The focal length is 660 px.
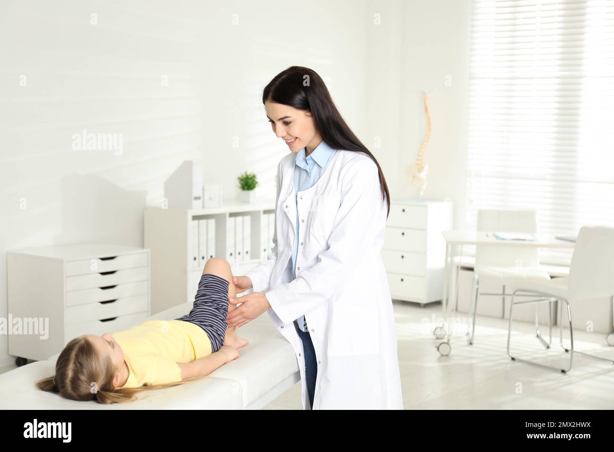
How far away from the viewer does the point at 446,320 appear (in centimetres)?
463

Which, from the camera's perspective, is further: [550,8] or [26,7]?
[550,8]

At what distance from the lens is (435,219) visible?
504 cm

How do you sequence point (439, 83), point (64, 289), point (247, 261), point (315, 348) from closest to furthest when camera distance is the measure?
point (315, 348) < point (64, 289) < point (247, 261) < point (439, 83)

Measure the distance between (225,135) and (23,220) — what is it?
1570 mm

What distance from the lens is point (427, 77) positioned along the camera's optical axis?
544 cm

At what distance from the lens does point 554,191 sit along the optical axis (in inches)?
197

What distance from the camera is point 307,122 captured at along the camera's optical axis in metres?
1.75

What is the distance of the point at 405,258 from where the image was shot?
505 cm

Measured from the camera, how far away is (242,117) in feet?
15.1

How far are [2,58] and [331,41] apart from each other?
2.82m

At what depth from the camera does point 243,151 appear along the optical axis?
15.2 feet

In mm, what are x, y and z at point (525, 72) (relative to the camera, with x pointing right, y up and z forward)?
(1671, 1176, 5070)

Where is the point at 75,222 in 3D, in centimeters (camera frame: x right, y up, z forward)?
(-125, 2, 358)

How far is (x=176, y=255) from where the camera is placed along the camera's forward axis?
382cm

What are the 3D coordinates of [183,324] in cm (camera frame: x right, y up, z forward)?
(-35, -28, 189)

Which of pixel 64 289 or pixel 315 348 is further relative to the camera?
pixel 64 289

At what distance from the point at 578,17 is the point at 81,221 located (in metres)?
3.74

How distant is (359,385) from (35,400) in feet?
2.60

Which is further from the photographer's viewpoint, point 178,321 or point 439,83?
point 439,83

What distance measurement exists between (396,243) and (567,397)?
2118 mm

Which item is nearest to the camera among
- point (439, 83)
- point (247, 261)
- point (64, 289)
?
point (64, 289)

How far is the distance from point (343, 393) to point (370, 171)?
59cm
